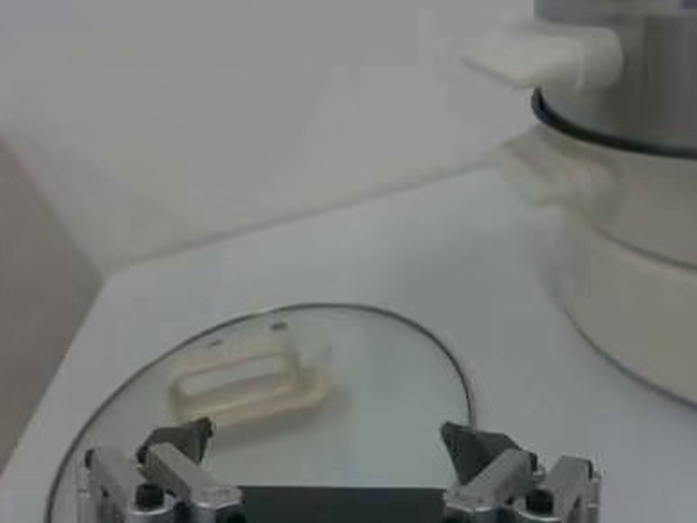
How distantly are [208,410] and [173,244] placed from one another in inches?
13.95

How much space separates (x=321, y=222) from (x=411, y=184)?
0.110 meters

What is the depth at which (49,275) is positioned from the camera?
67.6cm

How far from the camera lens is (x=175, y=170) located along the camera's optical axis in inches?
24.99

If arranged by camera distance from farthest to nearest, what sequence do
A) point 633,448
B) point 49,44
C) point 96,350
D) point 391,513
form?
point 49,44 > point 96,350 > point 633,448 > point 391,513

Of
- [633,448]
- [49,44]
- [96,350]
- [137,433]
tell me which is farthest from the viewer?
[49,44]

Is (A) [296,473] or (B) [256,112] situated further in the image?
(B) [256,112]

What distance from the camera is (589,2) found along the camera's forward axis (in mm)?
265

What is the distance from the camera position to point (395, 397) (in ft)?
1.246

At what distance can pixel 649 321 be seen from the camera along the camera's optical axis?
31.6cm

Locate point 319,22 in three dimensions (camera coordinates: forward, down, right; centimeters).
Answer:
(58.3, -23.1, -3.0)

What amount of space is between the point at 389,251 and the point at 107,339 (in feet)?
0.903

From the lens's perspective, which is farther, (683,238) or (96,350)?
(96,350)

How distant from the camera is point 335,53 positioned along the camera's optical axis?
1.959ft

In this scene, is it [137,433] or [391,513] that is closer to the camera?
[391,513]

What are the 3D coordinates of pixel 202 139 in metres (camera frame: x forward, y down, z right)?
(0.624, -0.128, -0.156)

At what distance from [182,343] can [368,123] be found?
30.2cm

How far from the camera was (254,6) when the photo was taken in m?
0.571

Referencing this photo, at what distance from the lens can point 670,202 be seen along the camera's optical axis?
0.274 meters

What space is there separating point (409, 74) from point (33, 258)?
18.52 inches

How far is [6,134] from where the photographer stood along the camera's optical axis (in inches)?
23.67

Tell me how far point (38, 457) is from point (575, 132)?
0.414 m

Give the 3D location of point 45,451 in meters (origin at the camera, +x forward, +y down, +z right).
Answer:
(0.419, 0.141, -0.226)
